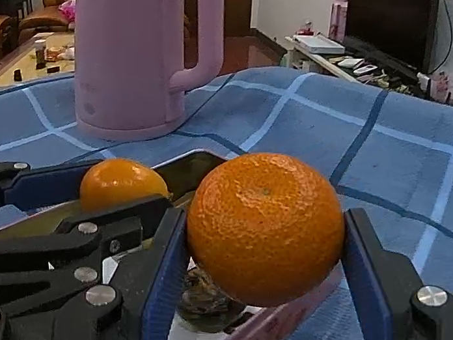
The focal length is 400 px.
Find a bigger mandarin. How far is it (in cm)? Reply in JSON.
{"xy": [266, 223], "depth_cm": 10.0}
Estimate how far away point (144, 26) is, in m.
0.399
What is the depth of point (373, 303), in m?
0.079
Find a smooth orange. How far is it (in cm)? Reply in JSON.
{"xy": [114, 182], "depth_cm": 16.7}
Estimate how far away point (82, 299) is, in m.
0.072
